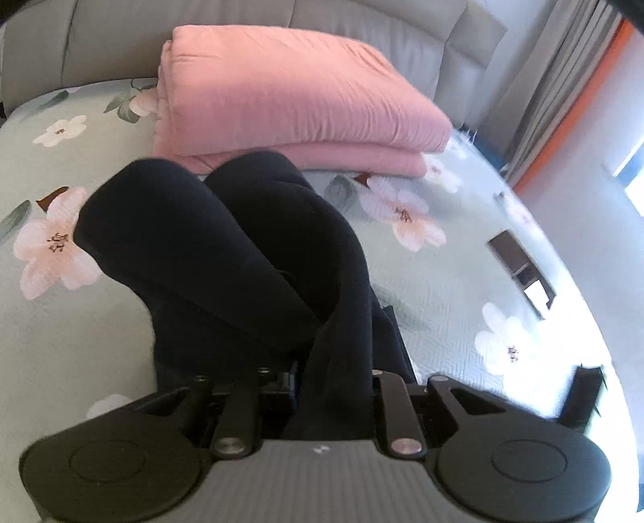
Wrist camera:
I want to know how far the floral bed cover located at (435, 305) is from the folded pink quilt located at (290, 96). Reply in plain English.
My estimate is 0.427 m.
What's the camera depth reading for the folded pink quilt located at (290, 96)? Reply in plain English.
Depth: 0.425 m.
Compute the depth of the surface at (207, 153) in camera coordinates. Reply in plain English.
Looks like 0.439 m.
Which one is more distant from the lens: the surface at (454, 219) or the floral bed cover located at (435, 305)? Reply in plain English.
Looks like the surface at (454, 219).
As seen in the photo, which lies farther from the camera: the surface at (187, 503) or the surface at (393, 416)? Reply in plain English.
The surface at (393, 416) is farther.
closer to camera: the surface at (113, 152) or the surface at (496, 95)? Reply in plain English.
The surface at (113, 152) is in front.
